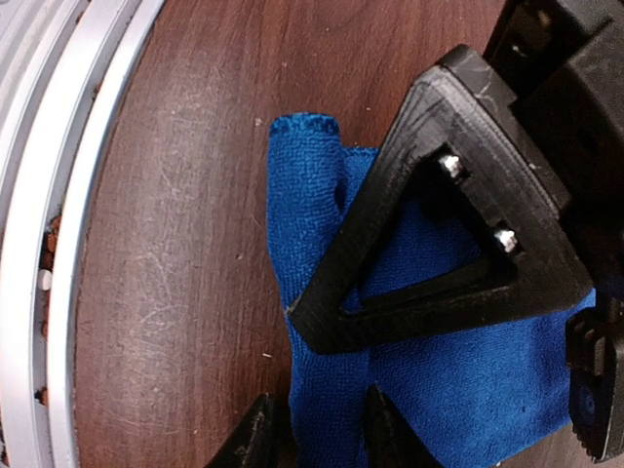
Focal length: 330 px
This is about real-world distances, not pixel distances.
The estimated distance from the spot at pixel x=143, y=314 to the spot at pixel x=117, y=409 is 4.1 cm.
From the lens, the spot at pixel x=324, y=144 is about 8.8 cm away.
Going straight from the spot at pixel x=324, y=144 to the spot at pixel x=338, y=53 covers 6.5 cm.
